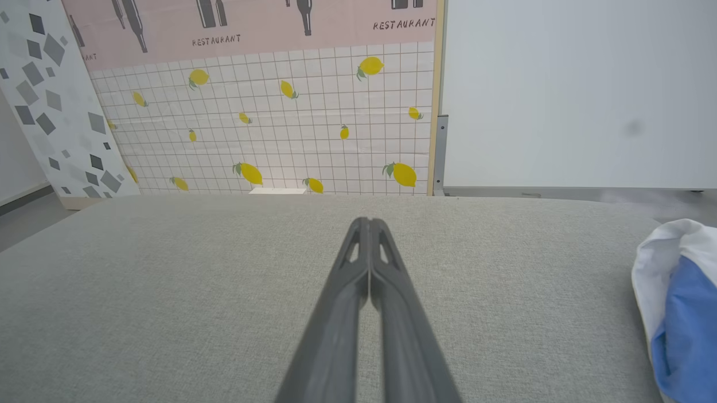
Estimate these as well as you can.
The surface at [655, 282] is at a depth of 253 mm.
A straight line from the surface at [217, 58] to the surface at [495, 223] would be 961 mm long.
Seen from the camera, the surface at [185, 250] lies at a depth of 379 mm.
